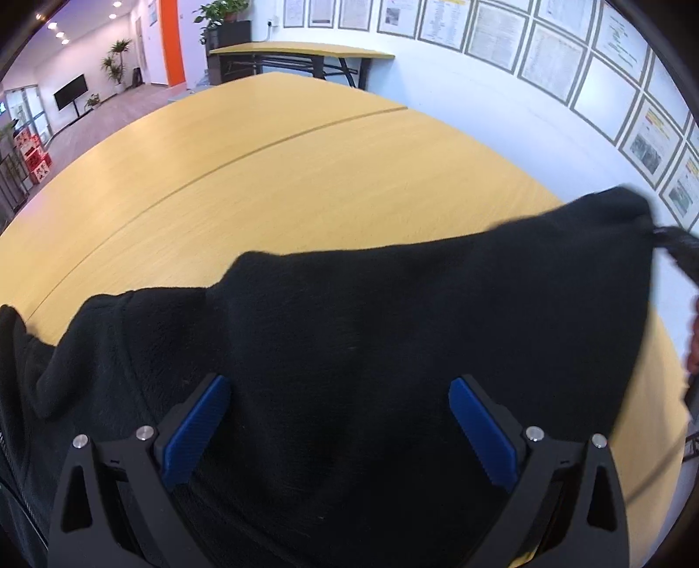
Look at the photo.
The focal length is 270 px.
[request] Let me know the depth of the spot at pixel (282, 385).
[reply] 4.3 inches
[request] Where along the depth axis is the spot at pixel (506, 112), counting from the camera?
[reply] 27.7 inches
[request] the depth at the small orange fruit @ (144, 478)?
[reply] no small orange fruit visible
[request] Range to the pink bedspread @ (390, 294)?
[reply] pink bedspread not visible
